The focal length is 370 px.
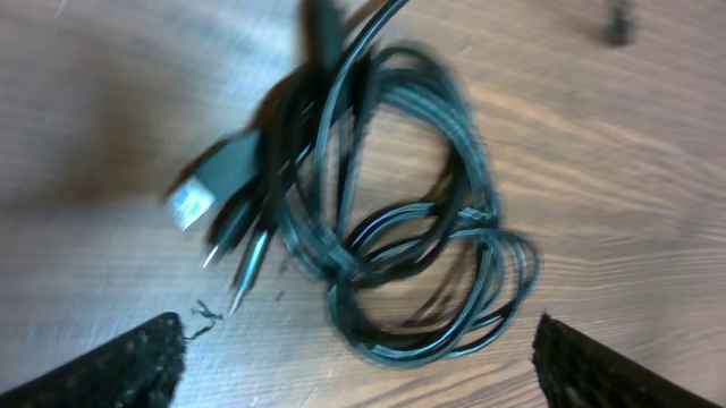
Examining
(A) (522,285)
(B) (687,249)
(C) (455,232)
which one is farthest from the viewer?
(B) (687,249)

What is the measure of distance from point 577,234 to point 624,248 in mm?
62

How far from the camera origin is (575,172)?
230 millimetres

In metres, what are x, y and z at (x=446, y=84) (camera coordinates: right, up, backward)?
(0.037, 0.055, -0.167)

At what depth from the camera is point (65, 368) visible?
0.210 ft

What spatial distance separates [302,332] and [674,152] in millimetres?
299

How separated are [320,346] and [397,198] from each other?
8.0 cm

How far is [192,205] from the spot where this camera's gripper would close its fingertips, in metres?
0.076

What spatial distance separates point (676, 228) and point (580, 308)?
122mm

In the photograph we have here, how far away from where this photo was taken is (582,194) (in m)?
0.238

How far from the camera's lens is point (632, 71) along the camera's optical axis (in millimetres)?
232

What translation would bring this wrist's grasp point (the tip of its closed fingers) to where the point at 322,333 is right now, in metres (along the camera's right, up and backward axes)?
(-0.019, -0.028, -0.080)

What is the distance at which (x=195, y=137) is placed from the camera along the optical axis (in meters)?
0.133

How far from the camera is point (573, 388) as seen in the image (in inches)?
3.11

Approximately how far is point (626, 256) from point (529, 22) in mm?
199

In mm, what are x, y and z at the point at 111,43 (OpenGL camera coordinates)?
(-81, 52, -117)

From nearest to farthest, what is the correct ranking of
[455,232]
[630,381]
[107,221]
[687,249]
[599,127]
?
[630,381] → [107,221] → [455,232] → [599,127] → [687,249]

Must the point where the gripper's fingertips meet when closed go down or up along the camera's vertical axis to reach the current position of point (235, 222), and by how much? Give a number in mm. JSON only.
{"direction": "up", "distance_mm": 27}

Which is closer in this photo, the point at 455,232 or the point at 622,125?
the point at 455,232

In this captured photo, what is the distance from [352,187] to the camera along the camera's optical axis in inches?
5.85

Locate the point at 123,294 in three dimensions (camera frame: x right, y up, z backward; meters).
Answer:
(-0.088, -0.033, -0.134)

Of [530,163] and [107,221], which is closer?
[107,221]

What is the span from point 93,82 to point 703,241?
0.455 meters

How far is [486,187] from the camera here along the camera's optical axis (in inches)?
7.07

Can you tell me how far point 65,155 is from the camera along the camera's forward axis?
0.118 m

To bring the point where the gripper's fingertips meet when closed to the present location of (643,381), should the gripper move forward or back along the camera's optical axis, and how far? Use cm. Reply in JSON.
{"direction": "back", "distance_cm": 3.3}
